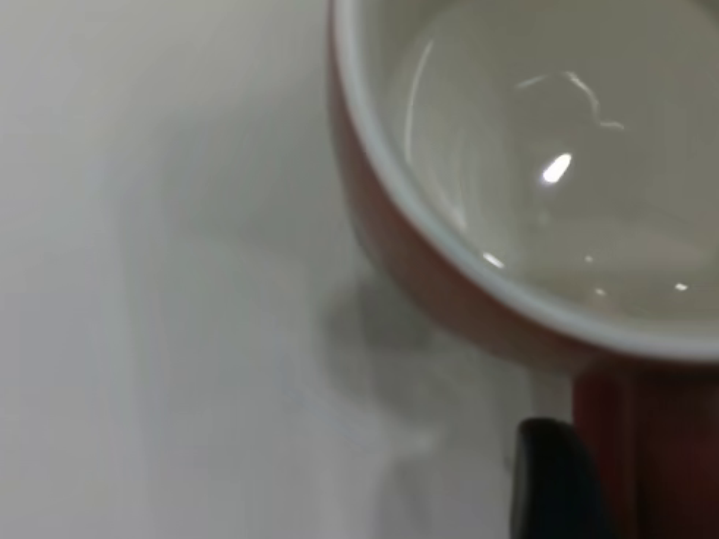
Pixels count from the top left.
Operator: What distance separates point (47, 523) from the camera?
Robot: 21.3 centimeters
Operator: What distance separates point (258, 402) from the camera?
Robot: 20.8 centimeters
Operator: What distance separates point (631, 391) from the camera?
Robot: 12.4 centimeters
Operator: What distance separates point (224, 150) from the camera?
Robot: 21.2 centimeters
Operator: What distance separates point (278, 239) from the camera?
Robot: 21.0 centimeters
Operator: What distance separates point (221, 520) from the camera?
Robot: 20.8 centimeters
